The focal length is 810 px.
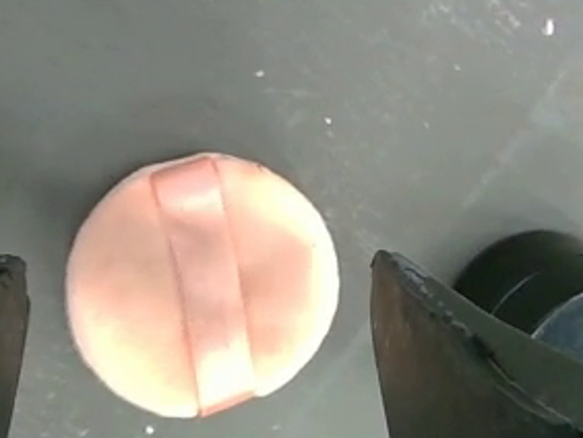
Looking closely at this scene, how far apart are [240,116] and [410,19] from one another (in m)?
0.042

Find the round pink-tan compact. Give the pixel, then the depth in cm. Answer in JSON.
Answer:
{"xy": [203, 284], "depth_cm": 17.3}

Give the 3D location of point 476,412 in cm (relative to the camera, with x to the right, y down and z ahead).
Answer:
(2.1, 2.2, 9.6)

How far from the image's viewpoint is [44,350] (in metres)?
0.178

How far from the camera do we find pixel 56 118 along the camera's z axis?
16.4cm

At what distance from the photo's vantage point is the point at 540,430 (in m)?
0.079

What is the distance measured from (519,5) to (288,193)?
0.066 metres

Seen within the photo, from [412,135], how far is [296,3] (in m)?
0.040

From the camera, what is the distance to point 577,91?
191mm

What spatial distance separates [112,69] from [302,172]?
0.156ft

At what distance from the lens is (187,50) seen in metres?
0.167

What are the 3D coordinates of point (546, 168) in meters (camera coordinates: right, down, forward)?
(0.059, -0.012, 0.195)

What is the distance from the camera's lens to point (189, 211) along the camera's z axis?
170 mm

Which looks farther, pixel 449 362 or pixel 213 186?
pixel 213 186

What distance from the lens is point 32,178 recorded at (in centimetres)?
16.7

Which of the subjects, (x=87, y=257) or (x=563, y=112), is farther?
(x=563, y=112)

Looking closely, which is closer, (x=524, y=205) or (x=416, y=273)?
(x=416, y=273)

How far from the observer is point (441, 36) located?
18.0 centimetres
